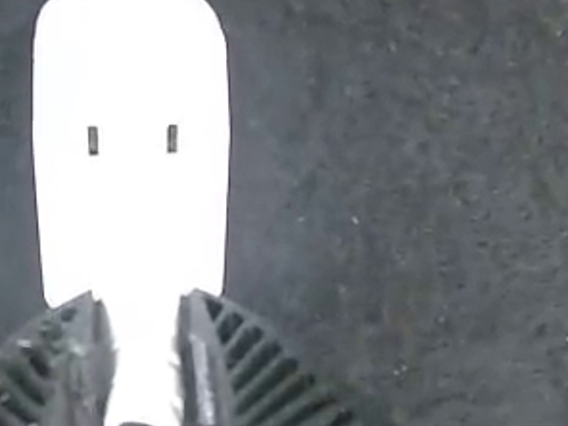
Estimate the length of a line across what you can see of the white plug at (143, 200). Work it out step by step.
Actual size: about 3.2 cm
Edges: (37, 200), (225, 200)
Apparent size = 225 - 37 = 188 px
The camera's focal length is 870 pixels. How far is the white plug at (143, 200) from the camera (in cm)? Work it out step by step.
Depth = focal length * actual size / apparent size = 870 * 3.2 / 188 = 14.8 cm
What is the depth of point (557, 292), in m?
0.168
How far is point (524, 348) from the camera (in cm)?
17.3
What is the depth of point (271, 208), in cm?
15.5
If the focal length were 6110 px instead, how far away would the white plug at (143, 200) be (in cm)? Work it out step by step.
Depth = focal length * actual size / apparent size = 6110 * 3.2 / 188 = 104.0 cm
